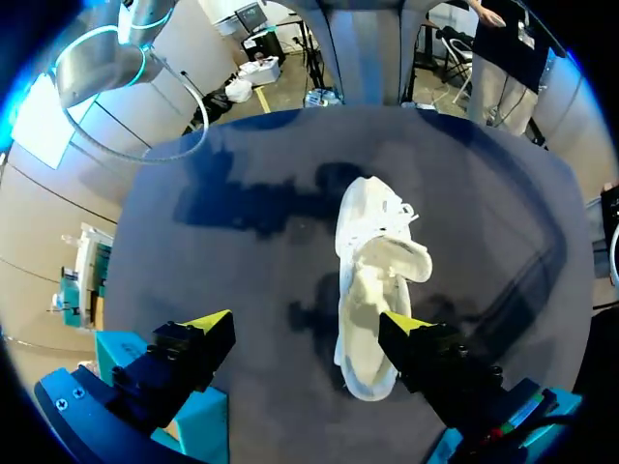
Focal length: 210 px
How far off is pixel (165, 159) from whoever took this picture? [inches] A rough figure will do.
The depth is 21 in.
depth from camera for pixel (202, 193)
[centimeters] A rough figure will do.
The camera is 42 cm from pixel (202, 193).
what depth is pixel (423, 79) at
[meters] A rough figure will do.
1.33 m.
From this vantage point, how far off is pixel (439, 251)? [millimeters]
270 mm or so.
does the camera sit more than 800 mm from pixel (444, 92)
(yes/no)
yes
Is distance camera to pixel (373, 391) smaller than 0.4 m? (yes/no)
yes
